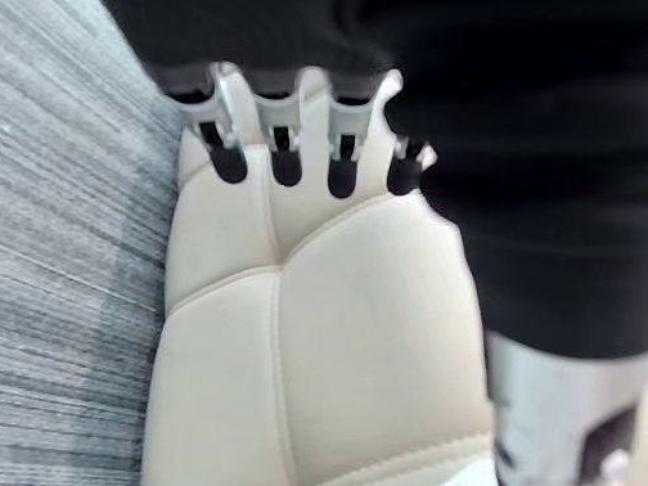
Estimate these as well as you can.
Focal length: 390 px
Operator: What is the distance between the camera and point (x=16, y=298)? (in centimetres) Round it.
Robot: 36 cm
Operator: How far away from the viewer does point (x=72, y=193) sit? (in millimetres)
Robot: 457 mm
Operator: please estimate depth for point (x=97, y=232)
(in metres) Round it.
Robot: 0.46 m
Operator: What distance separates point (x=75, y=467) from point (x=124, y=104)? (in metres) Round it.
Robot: 0.48 m
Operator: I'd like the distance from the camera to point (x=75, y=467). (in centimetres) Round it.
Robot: 34 cm
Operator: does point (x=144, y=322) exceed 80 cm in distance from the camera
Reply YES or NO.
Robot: NO
